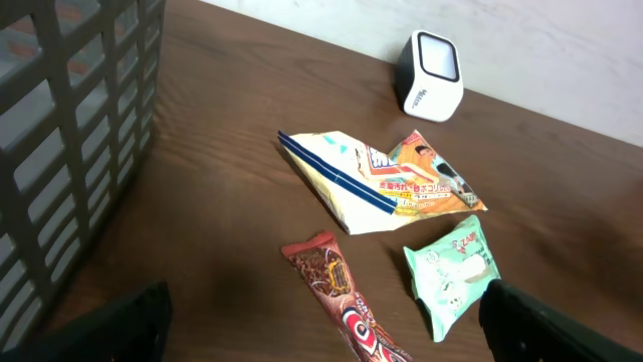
Prompt: Find the distance between the grey basket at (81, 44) and the camera. (in mm)
Response: 120

Prompt: Ignoring left-right and up-down, how far ahead of the fingers along the approach axis is the red-brown candy bar (mm)?
Response: 147

Prompt: How far ahead of the fingertips, along the gripper's axis, is the larger printed snack bag at (383, 190) (mm)?
Response: 198

Prompt: How far is it, along the gripper's heading, from the fingertips to the pale green packet (mm)?
Response: 162

Prompt: How much lateral travel brings the tool tip in line with the larger printed snack bag at (383, 190) (mm)? Use signs: + is right.
Response: 56

